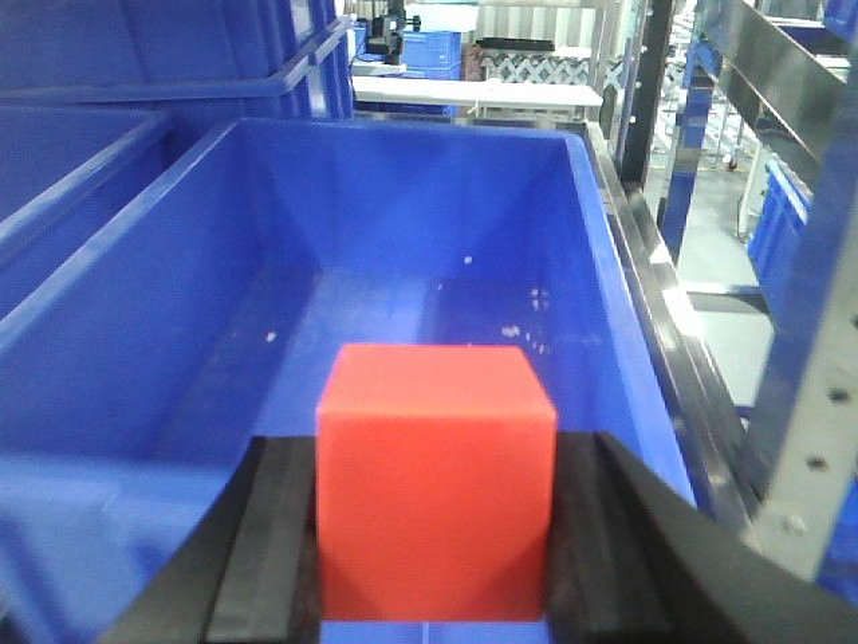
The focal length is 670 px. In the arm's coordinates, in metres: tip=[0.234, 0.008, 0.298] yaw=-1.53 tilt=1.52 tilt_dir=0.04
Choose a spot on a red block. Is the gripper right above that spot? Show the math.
Red block: at (436, 476)
Spot straight below the gripper: (430, 465)
Offset right in the picture ≈ 0.000 m
Offset up in the picture ≈ -0.023 m
Picture right, in the arm's axes = (cos(yaw), sin(yaw)) = (cos(-1.53), sin(-1.53)) = (0.041, -0.999)
Picture up, in the arm's axes = (-sin(yaw), cos(yaw)) = (0.999, 0.041)
Move = offset right × picture right + offset up × picture up = 0.000 × (0.041, -0.999) + (-0.023) × (0.999, 0.041) = (-0.023, -0.001) m
Target = tip + move = (0.234, 0.008) + (-0.023, -0.001) = (0.211, 0.007) m
Length of the move = √((-0.023)² + (-0.001)²) = 0.023 m
Lined up (within 0.02 m)? 0.023 ≥ 0.02, so no
